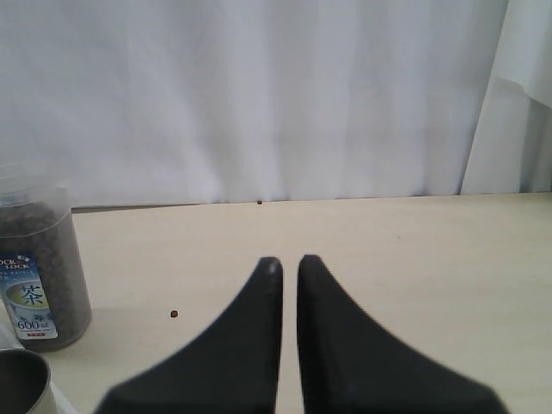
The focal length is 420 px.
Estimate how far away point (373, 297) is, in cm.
48.3
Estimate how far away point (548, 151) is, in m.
0.701
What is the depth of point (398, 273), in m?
0.524
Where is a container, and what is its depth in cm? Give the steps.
Location: (38, 268)
Edge pixels: (17, 164), (55, 350)
Apparent span = √((55 − 17)² + (350 − 164)²) = 190 px
Actual span ≈ 18.1 cm
Distance from the camera = focal length × actual span ÷ apparent span = 420 × 18.1 ÷ 190 = 40.0 cm
